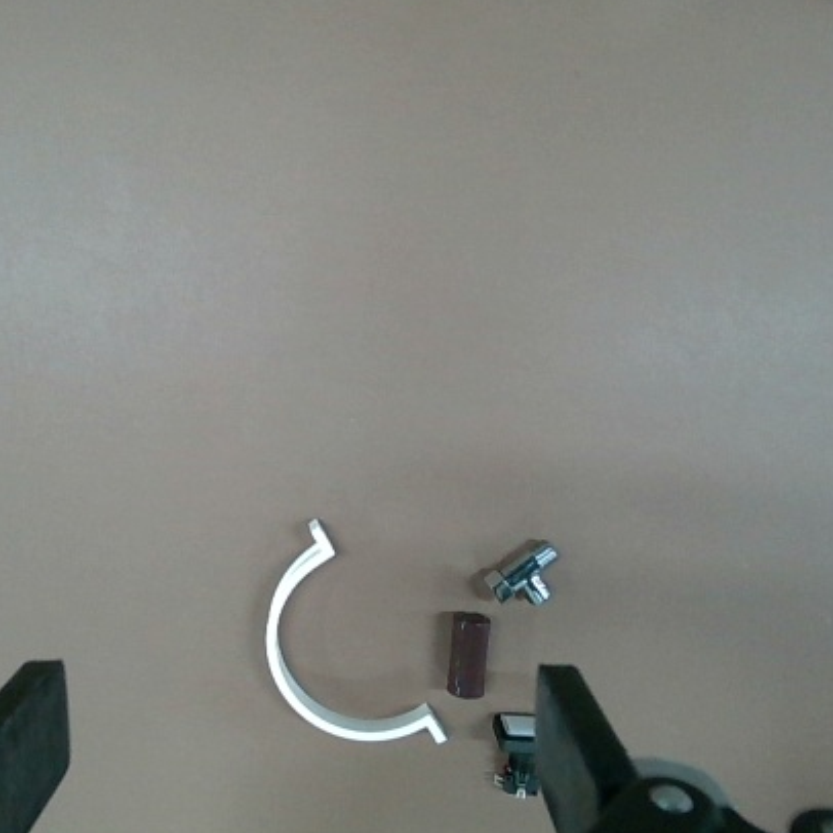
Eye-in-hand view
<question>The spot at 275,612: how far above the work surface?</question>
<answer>0.6 in</answer>
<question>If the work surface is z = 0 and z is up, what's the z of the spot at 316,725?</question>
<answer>0.7 in</answer>
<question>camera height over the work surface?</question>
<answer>24.4 in</answer>
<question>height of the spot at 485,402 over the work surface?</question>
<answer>0.0 in</answer>
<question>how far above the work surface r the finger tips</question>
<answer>18.1 in</answer>
